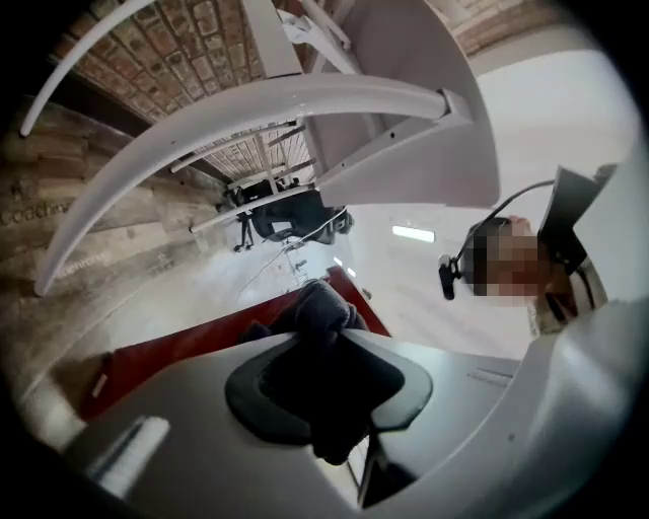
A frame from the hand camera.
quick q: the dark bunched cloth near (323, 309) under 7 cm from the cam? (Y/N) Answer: N
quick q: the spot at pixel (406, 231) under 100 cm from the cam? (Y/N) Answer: N
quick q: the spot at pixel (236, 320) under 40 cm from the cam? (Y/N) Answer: Y
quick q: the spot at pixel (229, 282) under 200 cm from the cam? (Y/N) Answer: Y
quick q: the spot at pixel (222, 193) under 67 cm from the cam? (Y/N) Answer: N
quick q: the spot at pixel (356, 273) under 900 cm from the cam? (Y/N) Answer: Y
